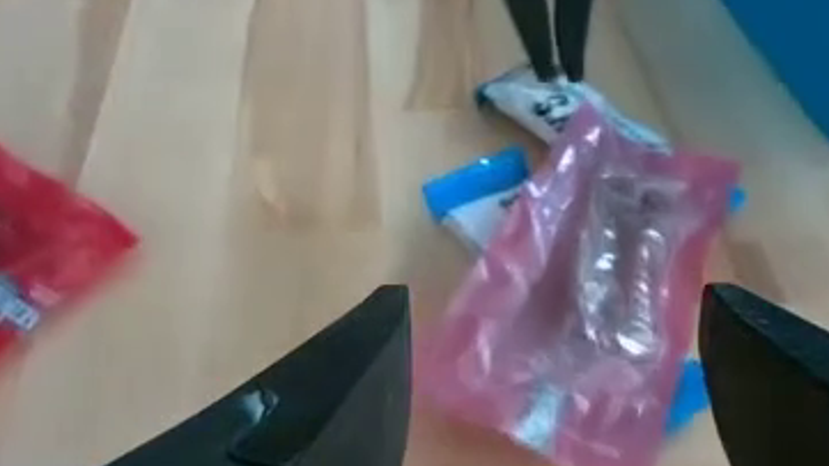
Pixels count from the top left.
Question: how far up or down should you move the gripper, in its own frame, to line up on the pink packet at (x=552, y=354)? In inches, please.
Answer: 1.6 down

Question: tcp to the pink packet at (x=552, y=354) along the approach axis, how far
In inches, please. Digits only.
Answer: 2.2

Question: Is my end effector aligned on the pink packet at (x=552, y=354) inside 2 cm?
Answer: Nope

